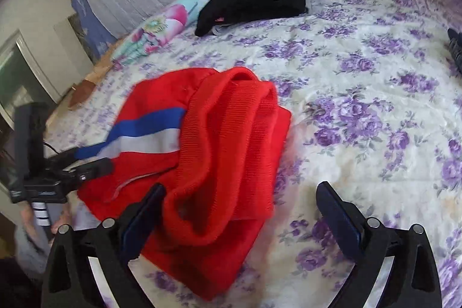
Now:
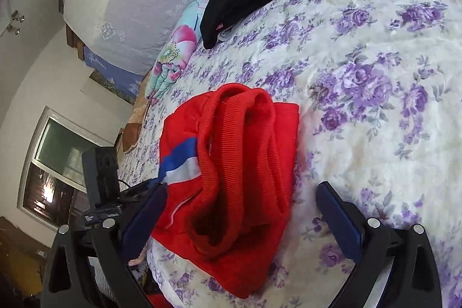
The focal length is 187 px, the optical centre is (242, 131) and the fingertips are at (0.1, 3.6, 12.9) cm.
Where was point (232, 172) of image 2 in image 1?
[233, 156]
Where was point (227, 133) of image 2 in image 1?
[235, 115]
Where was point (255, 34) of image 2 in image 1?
[254, 39]
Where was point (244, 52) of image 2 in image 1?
[238, 52]
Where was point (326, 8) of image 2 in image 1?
[334, 45]
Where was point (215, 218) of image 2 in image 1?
[196, 204]
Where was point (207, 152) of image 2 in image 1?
[206, 128]
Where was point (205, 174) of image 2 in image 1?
[194, 151]
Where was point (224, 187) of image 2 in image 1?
[216, 171]
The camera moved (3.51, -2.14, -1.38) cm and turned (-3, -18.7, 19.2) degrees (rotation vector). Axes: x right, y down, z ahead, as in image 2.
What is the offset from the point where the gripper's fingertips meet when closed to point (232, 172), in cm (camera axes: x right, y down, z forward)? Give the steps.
In image 1: (233, 156)
Lens distortion: small
With the camera's turn undone = (233, 156) rotated by (3, 18.7, -19.2) degrees = (302, 138)
Disparity in x = 302 - 232 = 70 px
Pixels from centre = 302 - 242 = 60 px
Depth = (focal length · move right - pixels from centre · move ahead) / disparity = (187 · 3.51 - 60 · (-1.38)) / 70 = (656.37 - (-82.8)) / 70 = 739.17 / 70 = 10.6 cm
Right of the camera = (x - centre x) · depth / focal length = (232 - 242) · 10.6 / 187 = -0.6 cm
Down from the camera = (y - centre y) · depth / focal length = (172 - 131) · 10.6 / 187 = 2.3 cm
From the fingertips = (right, down, depth) - fingertips = (-0.6, 2.3, 10.6) - (0.1, 3.6, 12.9) = (-0.7, -1.3, -2.3) cm
Would closing now pinch that exact spot? no
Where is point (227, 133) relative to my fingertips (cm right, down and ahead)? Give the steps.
In image 1: (235, 115)
Lens distortion: small
With the camera's turn undone = (235, 115) rotated by (3, 18.7, -19.2) degrees = (290, 97)
Disparity in x = 290 - 227 = 63 px
Pixels from centre = 290 - 242 = 48 px
Depth = (focal length · move right - pixels from centre · move ahead) / disparity = (187 · 3.51 - 48 · (-1.38)) / 63 = (656.37 - (-66.24)) / 63 = 722.61 / 63 = 11.5 cm
Right of the camera = (x - centre x) · depth / focal length = (227 - 242) · 11.5 / 187 = -0.9 cm
Down from the camera = (y - centre y) · depth / focal length = (133 - 131) · 11.5 / 187 = 0.1 cm
From the fingertips = (right, down, depth) - fingertips = (-0.9, 0.1, 11.5) - (0.1, 3.6, 12.9) = (-1.0, -3.5, -1.4) cm
Would closing now pinch that exact spot? no
